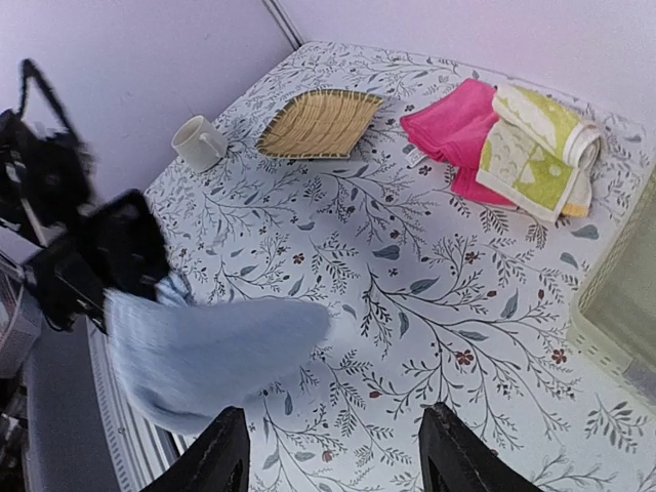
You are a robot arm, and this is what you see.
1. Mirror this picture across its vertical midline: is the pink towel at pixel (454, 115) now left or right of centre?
Left
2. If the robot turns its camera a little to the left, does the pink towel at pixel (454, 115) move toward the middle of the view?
No
